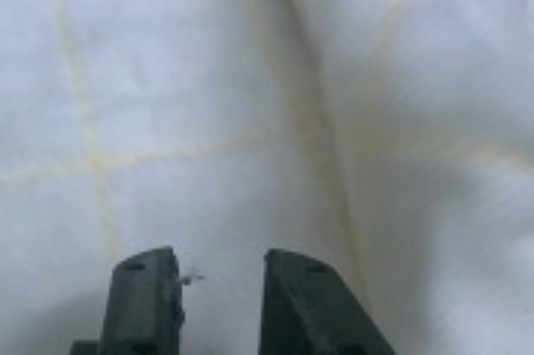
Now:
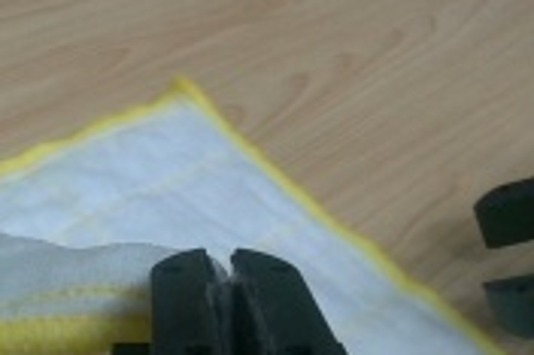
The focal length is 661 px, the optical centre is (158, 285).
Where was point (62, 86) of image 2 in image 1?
out of view
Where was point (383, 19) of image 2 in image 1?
out of view
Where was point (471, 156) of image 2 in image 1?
out of view
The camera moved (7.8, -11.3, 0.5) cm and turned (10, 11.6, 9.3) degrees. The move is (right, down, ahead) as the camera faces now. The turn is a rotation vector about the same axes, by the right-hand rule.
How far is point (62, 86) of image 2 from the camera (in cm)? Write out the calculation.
Same point in image 1: out of view, so can't triangulate
Estimated depth ≈ 30.5 cm
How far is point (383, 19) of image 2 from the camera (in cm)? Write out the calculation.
Same point in image 1: out of view, so can't triangulate
Estimated depth ≈ 38.1 cm
